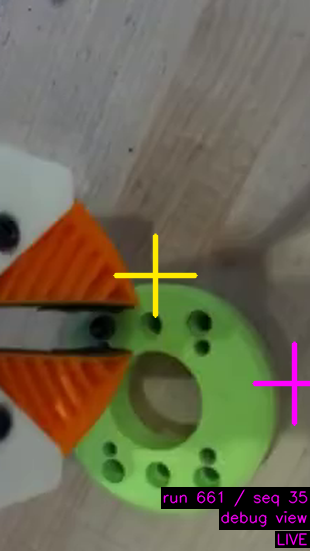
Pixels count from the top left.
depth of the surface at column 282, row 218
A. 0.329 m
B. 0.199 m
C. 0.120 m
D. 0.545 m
B
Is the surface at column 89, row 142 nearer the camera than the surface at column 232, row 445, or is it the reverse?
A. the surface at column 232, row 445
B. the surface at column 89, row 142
A
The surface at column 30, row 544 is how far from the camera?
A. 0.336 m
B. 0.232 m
B
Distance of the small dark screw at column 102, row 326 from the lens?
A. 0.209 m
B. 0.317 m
A
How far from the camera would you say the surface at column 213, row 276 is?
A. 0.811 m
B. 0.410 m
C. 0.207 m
C
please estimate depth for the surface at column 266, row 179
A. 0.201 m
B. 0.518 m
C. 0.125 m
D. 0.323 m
A
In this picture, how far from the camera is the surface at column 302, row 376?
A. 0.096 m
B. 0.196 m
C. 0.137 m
B
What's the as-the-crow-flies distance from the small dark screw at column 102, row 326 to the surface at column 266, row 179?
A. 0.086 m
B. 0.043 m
A
